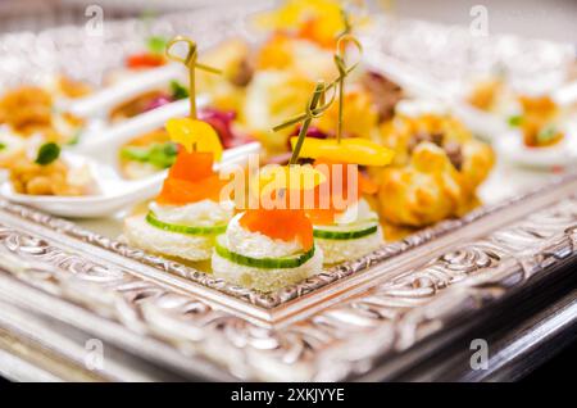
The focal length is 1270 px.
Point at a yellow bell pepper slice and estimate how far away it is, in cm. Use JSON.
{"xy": [345, 150], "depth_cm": 46.3}
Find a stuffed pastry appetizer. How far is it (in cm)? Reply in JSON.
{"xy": [428, 166], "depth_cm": 55.4}
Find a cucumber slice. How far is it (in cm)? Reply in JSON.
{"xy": [263, 261], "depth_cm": 44.7}
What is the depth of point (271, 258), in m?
0.447
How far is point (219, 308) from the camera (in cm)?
42.5
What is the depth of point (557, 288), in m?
0.473
